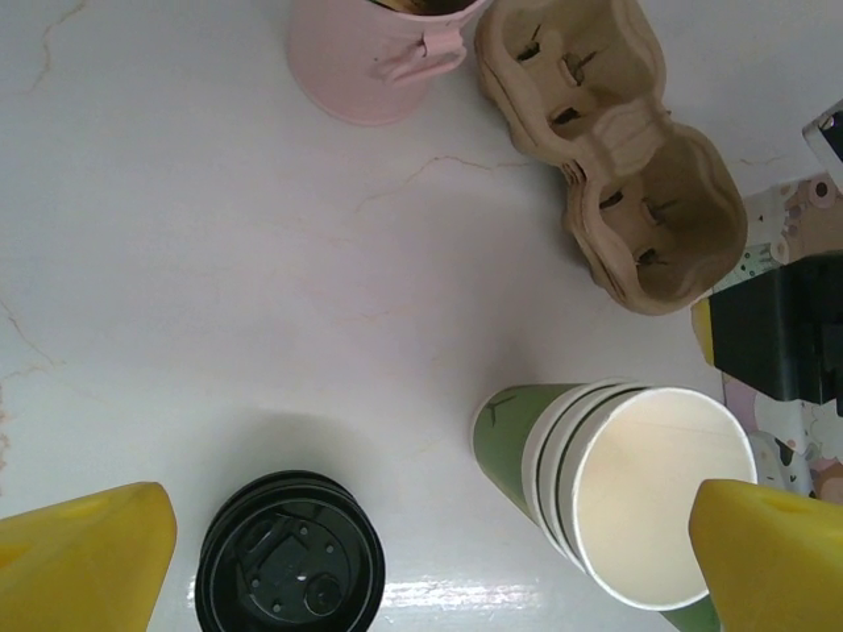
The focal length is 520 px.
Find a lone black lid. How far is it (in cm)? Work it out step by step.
Location: (290, 566)
Edge pixels: (202, 551), (381, 551)
Apparent span = 381 - 202 = 179 px
Real span ≈ 8.7 cm
Depth = focal length × real span / apparent span = 520 × 8.7 / 179 = 25.3 cm
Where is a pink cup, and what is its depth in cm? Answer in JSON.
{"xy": [376, 59], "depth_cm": 24.5}
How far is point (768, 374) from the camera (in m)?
0.226
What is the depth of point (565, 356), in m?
0.354
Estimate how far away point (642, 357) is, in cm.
37.1
